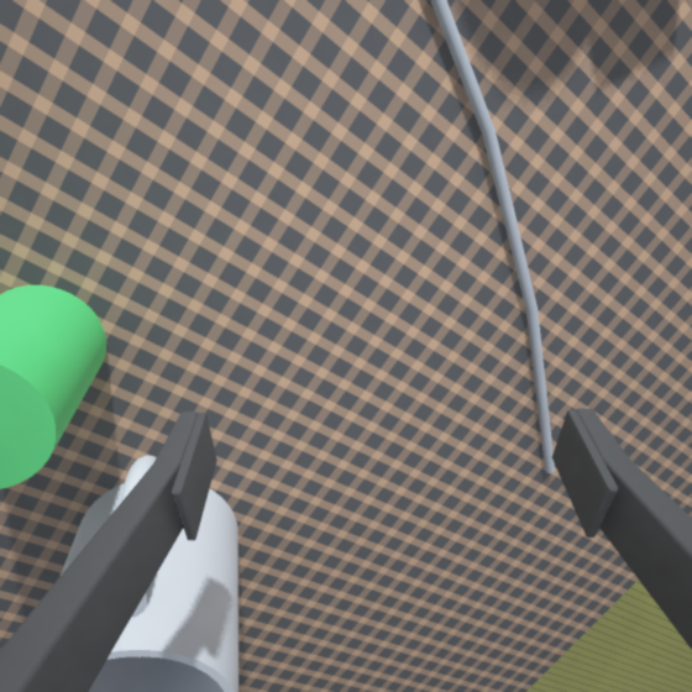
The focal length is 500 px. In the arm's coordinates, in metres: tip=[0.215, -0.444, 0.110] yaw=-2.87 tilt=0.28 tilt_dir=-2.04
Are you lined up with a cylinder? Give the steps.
Cylinder: pixel (42, 373)
Where the gripper would land: (329, 317)
Gap right in the picture ≈ -0.094 m
Gap up in the picture ≈ 0.010 m (measured parallel to the ground, though from here the point appears below the landing spot)
Picture right, in the arm's axes = (cos(yaw), sin(yaw)) = (cos(-2.87), sin(-2.87)) = (-0.963, -0.268)
Picture up, in the arm's axes = (-sin(yaw), cos(yaw)) = (0.268, -0.963)
Move = gap right × picture right + gap up × picture up = -0.094 × (-0.963, -0.268) + 0.010 × (0.268, -0.963) = (0.093, 0.016) m
Target = tip + move = (0.215, -0.444) + (0.093, 0.016) = (0.308, -0.428) m
Distance to move = √(0.093² + 0.016²) = 0.094 m
Lined up (within 0.02 m)? 0.094 ≥ 0.02, so no
